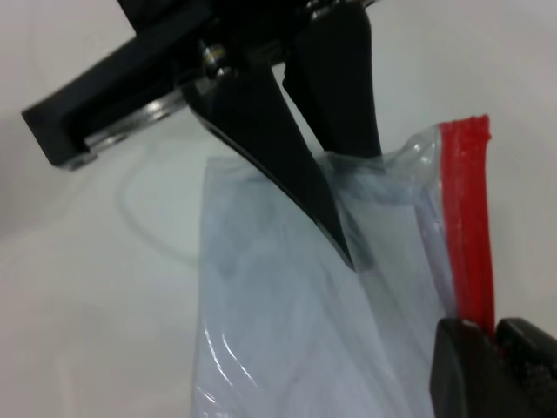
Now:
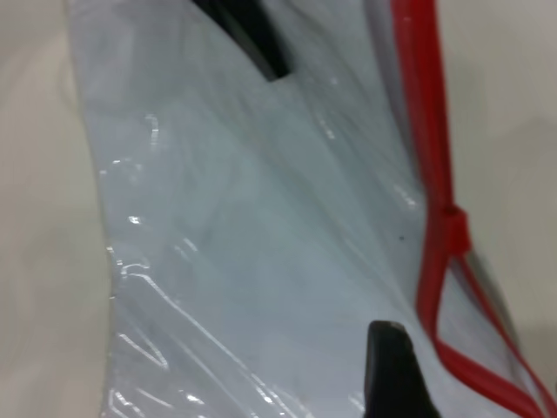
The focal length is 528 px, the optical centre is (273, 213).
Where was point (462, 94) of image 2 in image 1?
[496, 230]
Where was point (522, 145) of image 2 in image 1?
[555, 285]
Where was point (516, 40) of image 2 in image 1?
[547, 183]
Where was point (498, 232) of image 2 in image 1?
hidden
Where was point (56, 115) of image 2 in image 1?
[107, 220]
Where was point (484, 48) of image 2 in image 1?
[516, 188]
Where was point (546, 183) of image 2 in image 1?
out of view
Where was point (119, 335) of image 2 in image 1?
out of view
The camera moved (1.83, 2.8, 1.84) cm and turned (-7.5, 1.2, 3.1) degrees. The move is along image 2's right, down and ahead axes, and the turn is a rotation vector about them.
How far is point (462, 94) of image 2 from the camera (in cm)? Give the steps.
In image 1: (496, 230)
Lens distortion: small
With the camera's turn undone = (496, 230) rotated by (7.5, -1.2, -3.1) degrees = (483, 149)
Disparity in y = 149 - 94 = 55 px
Pixels from centre = 149 - 213 = -64 px
Depth = (focal length * move down - pixels from centre * move ahead) / disparity = (528 * 2.8 - (-64) * 1.84) / 55 = (1478.4 - (-117.76)) / 55 = 1596.16 / 55 = 29.0 cm
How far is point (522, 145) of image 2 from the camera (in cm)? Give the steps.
In image 1: (555, 285)
Lens distortion: small
With the camera's turn undone = (555, 285) rotated by (7.5, -1.2, -3.1) degrees = (541, 200)
Disparity in y = 200 - 145 = 55 px
Pixels from centre = 200 - 213 = -13 px
Depth = (focal length * move down - pixels from centre * move ahead) / disparity = (528 * 2.8 - (-13) * 1.84) / 55 = (1478.4 - (-23.92)) / 55 = 1502.32 / 55 = 27.3 cm
